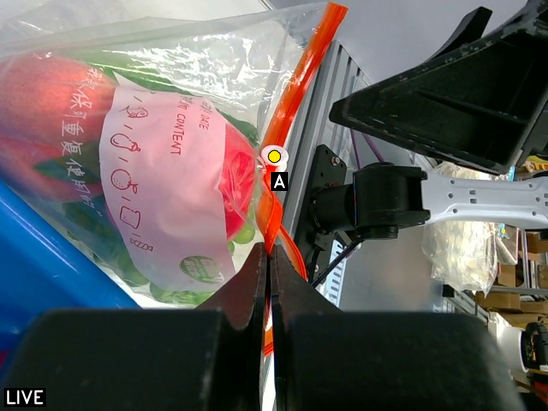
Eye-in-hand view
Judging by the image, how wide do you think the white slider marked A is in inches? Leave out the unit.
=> 0.5
